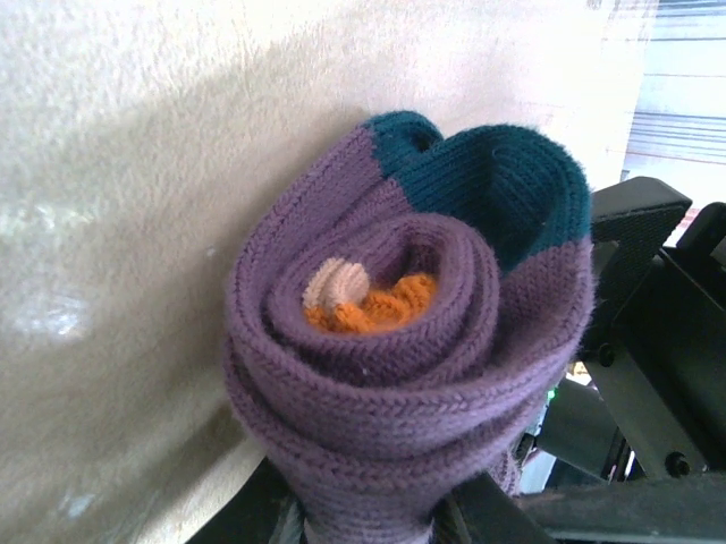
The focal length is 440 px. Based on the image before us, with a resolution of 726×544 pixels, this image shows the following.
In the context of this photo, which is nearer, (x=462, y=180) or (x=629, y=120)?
(x=462, y=180)

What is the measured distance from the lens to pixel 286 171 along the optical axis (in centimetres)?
8.1

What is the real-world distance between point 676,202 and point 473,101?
0.209 ft

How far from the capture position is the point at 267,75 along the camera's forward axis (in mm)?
72

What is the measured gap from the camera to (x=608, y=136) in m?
0.341

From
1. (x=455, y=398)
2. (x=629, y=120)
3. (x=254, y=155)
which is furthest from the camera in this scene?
(x=629, y=120)

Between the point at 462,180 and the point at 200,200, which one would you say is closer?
the point at 200,200

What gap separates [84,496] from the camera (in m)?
0.067

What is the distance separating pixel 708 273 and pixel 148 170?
142mm

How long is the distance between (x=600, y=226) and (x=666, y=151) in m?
0.455

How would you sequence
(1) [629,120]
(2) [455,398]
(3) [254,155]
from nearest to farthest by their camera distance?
(2) [455,398] < (3) [254,155] < (1) [629,120]

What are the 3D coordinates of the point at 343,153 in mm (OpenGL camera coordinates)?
(-3, 22, -83)

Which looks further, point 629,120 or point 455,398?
point 629,120

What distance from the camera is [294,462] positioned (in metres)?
0.057

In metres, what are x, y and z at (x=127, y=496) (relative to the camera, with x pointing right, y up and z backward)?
(-0.038, -0.038, -0.073)

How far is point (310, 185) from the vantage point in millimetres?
79

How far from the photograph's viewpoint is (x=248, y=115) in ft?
0.234

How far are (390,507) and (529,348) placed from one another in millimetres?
29

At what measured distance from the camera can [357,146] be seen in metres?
0.084

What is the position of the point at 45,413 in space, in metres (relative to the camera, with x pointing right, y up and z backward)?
(-0.042, -0.019, -0.059)

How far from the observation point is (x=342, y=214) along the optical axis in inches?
3.26

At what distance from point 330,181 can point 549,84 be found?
0.154 meters

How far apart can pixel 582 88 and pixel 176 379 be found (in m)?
0.250
